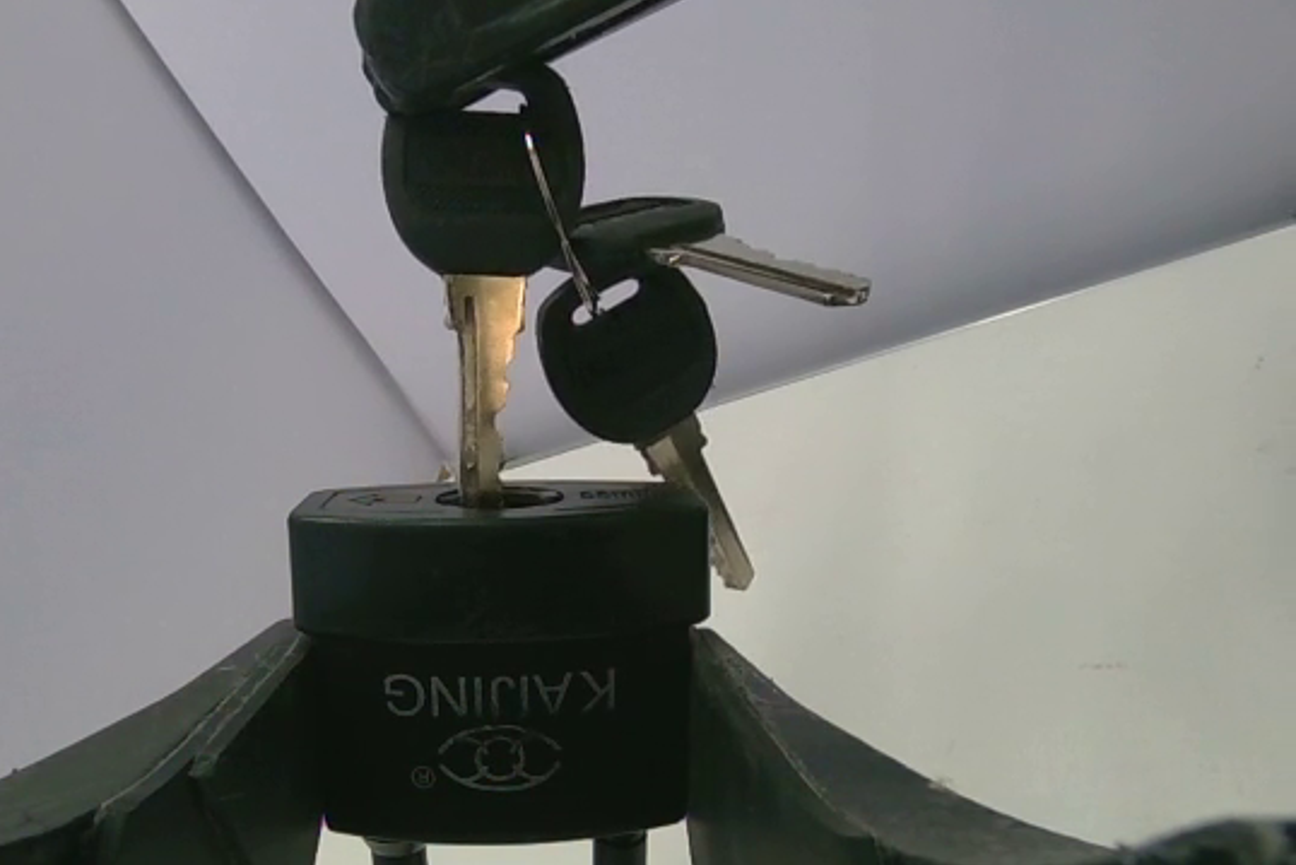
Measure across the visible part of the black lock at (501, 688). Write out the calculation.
Actual span ≈ 4.3 cm
Edges: (497, 509), (506, 841)
Span in pixels = √((506 - 497)² + (841 - 509)²) = 332 px
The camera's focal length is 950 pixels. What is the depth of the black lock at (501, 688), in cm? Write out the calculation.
Depth = focal length × actual span / span in pixels = 950 × 4.3 / 332 = 12.3 cm
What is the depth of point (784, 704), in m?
0.106
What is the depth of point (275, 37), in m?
0.689
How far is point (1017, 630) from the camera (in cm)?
40.4
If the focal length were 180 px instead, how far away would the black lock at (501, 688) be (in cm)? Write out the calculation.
Depth = focal length × actual span / span in pixels = 180 × 4.3 / 332 = 2.3 cm
